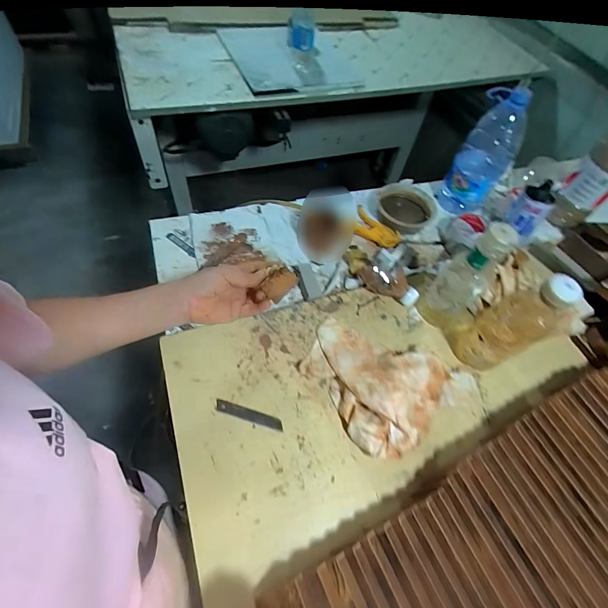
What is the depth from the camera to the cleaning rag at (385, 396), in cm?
49.8
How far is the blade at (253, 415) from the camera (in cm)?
48.6
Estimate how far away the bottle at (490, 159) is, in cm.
68.4
